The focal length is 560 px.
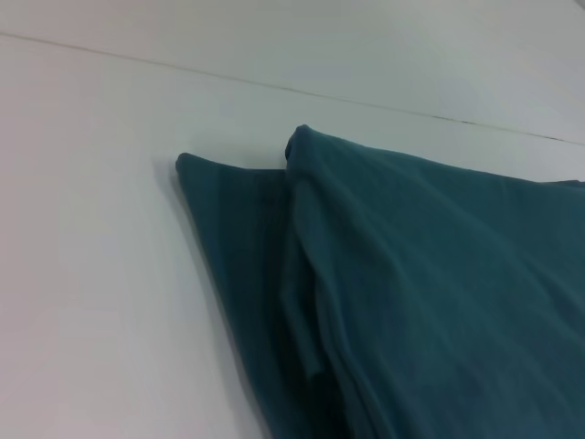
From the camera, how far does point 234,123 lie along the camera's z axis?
337mm

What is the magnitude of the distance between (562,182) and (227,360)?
1.136 ft

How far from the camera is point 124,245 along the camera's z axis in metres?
0.243

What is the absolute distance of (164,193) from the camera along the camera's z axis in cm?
27.4

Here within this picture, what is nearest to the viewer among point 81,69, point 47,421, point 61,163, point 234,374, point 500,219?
point 47,421

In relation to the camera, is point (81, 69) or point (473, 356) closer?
point (473, 356)

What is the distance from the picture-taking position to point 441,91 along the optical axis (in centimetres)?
49.4

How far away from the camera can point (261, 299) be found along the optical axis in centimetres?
25.2

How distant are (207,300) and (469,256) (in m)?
0.160

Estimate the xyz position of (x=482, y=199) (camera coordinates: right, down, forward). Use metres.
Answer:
(0.132, -0.016, 0.379)

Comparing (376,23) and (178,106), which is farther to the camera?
(376,23)

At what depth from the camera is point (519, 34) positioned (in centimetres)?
71.8

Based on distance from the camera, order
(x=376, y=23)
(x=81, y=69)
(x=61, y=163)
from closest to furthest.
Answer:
(x=61, y=163), (x=81, y=69), (x=376, y=23)

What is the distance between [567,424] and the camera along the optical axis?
27.0cm

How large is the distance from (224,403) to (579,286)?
0.256 m

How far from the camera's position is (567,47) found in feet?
2.534

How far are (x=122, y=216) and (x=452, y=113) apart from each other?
319mm

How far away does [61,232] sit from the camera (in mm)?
235

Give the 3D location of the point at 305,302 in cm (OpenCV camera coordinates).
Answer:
(0.9, 3.5, 24.9)

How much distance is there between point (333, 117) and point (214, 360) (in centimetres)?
21.9

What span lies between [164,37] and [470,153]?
244 mm

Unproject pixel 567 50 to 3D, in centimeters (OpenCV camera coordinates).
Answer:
(38.0, -23.4, 76.1)
